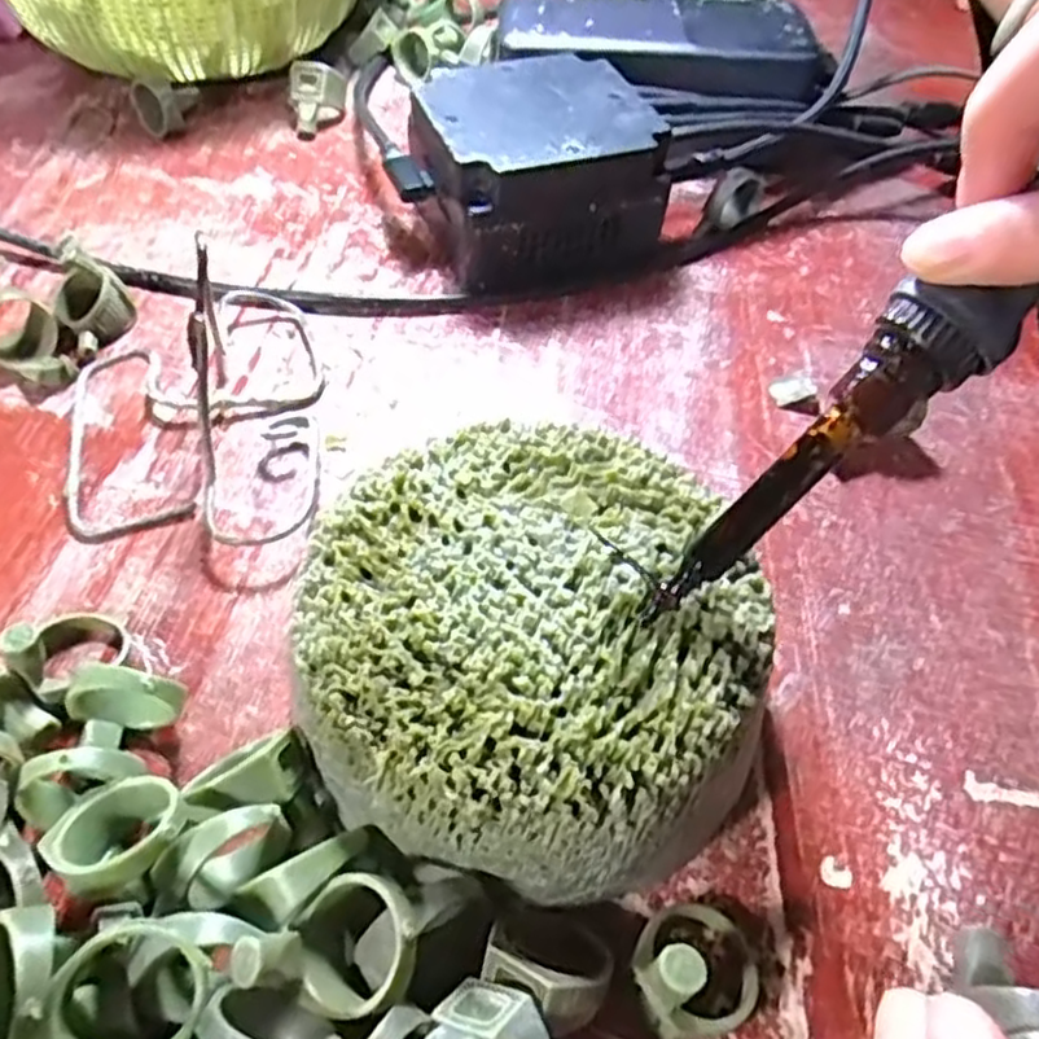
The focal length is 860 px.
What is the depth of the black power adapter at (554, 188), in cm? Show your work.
Edges: (408, 137), (670, 137)
True span ≈ 9.7 cm
Apparent span = 670 - 408 = 262 px
Distance = focal length × true span / apparent span = 860 × 9.7 / 262 = 31.8 cm
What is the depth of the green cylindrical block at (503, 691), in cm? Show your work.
Edges: (290, 648), (775, 648)
True span ≈ 11.0 cm
Apparent span = 775 - 290 = 485 px
Distance = focal length × true span / apparent span = 860 × 11.0 / 485 = 19.5 cm
